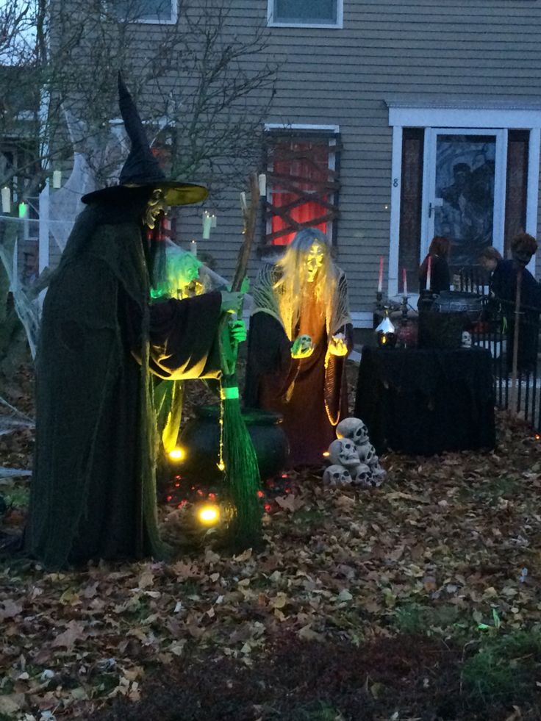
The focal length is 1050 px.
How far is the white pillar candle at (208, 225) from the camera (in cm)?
844.5
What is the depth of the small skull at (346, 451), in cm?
780.1
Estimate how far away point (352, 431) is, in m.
7.98
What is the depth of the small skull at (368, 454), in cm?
791.8
